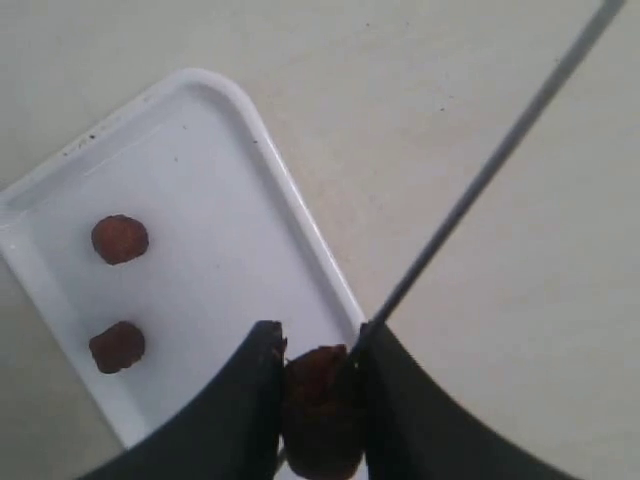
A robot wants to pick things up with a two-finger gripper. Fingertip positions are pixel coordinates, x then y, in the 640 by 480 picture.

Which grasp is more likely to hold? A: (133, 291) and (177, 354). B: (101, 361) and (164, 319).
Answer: B

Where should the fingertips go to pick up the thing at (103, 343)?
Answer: [[106, 309], [150, 369]]

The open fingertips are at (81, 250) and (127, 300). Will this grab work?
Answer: No

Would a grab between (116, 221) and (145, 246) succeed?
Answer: No

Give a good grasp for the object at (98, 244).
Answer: [[107, 193], [152, 273]]

